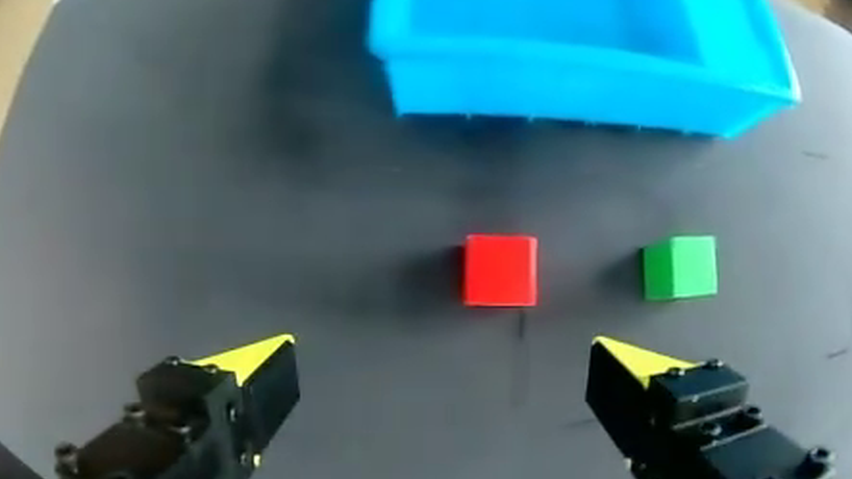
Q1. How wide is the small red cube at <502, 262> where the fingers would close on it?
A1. approx. 3.0 cm

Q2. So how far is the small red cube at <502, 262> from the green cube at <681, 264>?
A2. approx. 8.9 cm

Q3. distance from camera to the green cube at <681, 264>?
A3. approx. 16.7 cm

